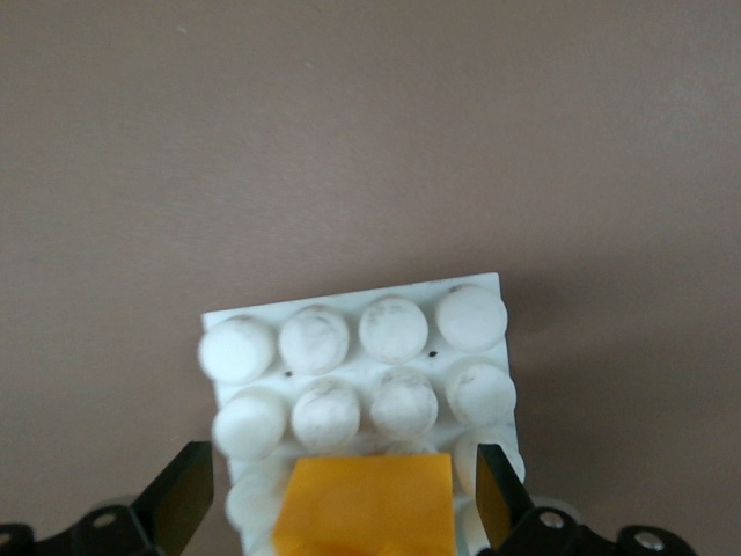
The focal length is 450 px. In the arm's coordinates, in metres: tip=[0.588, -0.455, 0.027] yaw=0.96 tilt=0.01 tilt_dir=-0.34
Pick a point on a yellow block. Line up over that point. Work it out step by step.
Yellow block: pixel (372, 504)
Going straight down, the gripper lands at: (348, 435)
Offset right in the picture ≈ 0.009 m
Offset up in the picture ≈ -0.014 m
Picture right, in the arm's axes = (cos(yaw), sin(yaw)) = (cos(0.96), sin(0.96)) = (0.574, 0.819)
Picture up, in the arm's axes = (-sin(yaw), cos(yaw)) = (-0.819, 0.574)
Move = offset right × picture right + offset up × picture up = 0.009 × (0.574, 0.819) + (-0.014) × (-0.819, 0.574) = (0.017, -0.001) m
Target = tip + move = (0.588, -0.455) + (0.017, -0.001) = (0.605, -0.456) m
Distance to move = √(0.017² + (-0.001)²) = 0.017 m
Lined up before moving (within 0.02 m)? 0.017 < 0.02, so yes
